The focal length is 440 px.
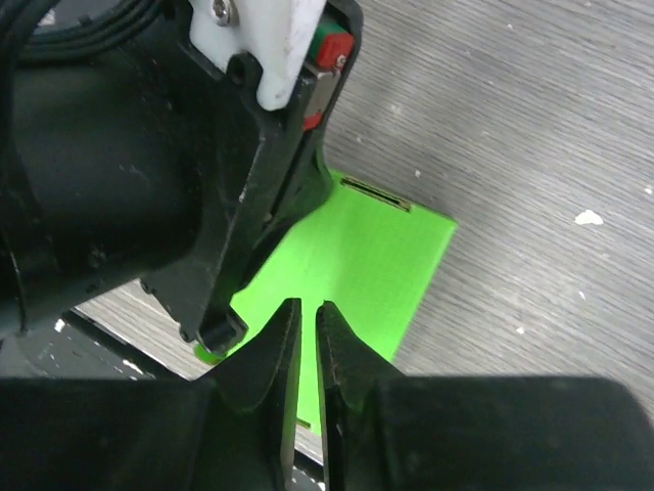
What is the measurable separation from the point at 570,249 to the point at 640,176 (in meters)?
0.044

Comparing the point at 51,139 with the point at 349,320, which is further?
the point at 349,320

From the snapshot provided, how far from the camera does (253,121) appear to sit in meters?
0.078

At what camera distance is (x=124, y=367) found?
277 mm

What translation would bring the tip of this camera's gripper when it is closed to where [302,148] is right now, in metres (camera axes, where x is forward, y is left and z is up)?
(-0.054, -0.003, 0.041)

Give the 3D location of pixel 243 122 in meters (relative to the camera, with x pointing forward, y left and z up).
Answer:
(0.079, 0.015, 0.022)

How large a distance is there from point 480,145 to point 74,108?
18.6 centimetres

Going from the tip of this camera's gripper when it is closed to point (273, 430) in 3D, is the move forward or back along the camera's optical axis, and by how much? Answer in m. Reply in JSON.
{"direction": "back", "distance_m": 0.073}

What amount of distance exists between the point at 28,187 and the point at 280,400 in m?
0.059

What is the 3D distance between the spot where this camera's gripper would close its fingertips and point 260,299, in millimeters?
97

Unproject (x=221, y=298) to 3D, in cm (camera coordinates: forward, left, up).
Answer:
(11.5, 2.8, -1.4)

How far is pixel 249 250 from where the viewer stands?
0.108 metres

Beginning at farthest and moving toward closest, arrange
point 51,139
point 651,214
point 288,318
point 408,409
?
1. point 651,214
2. point 288,318
3. point 51,139
4. point 408,409

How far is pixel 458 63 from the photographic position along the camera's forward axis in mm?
215

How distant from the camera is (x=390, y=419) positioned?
0.111 ft

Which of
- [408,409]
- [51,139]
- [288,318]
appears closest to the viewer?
[408,409]

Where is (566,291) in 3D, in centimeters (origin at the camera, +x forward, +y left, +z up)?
(22.1, -11.8, -2.2)

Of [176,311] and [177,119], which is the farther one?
[176,311]

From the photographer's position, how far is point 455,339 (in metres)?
0.234

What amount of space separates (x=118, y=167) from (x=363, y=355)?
0.200 feet

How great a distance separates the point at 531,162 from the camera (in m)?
0.215

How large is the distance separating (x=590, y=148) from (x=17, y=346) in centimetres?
36.2

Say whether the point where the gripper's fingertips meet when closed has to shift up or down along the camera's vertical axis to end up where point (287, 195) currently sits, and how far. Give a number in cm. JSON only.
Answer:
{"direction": "up", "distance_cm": 3.2}

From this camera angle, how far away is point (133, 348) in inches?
10.90

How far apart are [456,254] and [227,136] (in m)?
0.170

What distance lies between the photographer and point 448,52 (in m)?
0.215

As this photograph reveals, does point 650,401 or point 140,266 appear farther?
point 650,401
